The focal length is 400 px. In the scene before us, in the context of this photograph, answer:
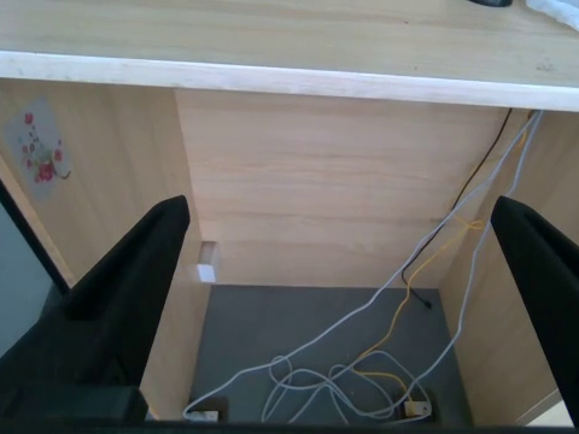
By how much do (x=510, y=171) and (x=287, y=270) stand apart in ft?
2.131

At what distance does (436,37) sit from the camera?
0.986 feet

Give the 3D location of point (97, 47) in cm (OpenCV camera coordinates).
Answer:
(-13.0, -11.4, 27.7)

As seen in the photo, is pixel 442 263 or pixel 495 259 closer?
pixel 495 259

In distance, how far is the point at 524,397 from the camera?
799 mm

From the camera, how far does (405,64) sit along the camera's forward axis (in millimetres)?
276

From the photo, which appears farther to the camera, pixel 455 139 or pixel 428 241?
pixel 428 241

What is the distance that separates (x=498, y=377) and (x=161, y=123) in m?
0.917

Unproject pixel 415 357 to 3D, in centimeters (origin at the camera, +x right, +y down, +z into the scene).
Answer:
(35.5, 40.2, 109.8)

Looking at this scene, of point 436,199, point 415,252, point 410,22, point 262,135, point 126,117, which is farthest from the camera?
point 415,252

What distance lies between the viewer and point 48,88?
1.312 ft

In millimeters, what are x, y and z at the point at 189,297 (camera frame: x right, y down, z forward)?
(-245, 199, 977)

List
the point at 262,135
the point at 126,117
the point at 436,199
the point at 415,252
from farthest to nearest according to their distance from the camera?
1. the point at 415,252
2. the point at 436,199
3. the point at 262,135
4. the point at 126,117

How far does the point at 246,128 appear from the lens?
82.6 centimetres

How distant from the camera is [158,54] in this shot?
27.1 cm

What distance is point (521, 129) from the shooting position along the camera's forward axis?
800 mm

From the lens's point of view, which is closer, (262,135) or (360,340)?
(262,135)

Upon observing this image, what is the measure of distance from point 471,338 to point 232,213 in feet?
2.335

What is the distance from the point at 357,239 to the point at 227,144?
447 millimetres

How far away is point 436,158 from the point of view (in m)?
0.884

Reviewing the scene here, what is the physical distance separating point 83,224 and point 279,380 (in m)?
0.739

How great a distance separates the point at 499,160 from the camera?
0.877m

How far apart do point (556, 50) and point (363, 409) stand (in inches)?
37.71
